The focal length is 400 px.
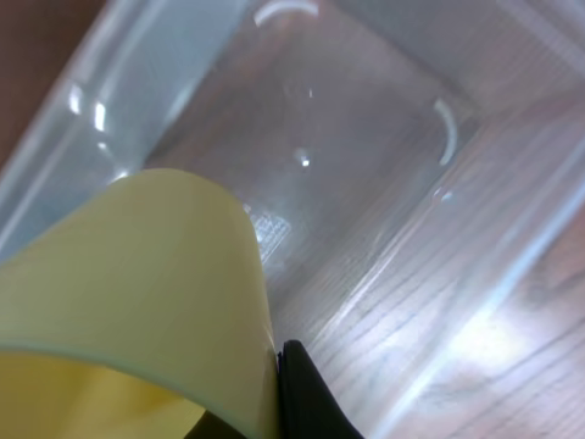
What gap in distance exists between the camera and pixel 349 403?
27.0 centimetres

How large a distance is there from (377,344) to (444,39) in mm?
196

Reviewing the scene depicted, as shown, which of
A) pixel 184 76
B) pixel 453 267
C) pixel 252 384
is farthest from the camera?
pixel 453 267

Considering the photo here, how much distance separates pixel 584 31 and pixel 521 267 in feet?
0.484

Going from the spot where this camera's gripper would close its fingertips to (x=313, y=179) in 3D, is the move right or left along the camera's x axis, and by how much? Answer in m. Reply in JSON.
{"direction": "right", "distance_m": 0.020}

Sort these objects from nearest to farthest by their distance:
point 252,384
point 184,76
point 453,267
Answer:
point 252,384
point 184,76
point 453,267

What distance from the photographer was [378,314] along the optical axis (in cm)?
26.4

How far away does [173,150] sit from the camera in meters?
0.246

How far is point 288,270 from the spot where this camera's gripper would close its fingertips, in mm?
163

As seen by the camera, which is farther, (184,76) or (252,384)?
(184,76)

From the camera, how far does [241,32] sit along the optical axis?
0.785 feet

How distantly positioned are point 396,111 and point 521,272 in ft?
0.431

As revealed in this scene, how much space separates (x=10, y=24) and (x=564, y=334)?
408mm

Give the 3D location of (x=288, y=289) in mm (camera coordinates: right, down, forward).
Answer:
(-3, 46, 259)

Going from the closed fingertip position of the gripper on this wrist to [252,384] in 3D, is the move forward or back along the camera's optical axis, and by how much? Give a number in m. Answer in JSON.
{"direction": "back", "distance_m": 0.024}

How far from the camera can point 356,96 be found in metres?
0.246

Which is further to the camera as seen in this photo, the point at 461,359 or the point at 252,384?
the point at 461,359

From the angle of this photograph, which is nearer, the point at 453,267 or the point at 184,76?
the point at 184,76

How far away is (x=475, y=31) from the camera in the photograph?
0.806 feet

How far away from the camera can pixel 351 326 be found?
0.866 feet

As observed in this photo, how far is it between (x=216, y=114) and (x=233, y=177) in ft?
0.134

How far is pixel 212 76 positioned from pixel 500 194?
195mm

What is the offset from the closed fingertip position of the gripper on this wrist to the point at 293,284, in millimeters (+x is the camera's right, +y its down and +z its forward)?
(8, 9, 164)

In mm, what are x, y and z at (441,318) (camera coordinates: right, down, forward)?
(97, 65, 265)

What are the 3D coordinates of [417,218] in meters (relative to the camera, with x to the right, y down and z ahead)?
(0.079, 0.000, 0.257)

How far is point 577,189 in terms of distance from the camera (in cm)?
25.9

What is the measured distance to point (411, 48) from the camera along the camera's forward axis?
24.5 centimetres
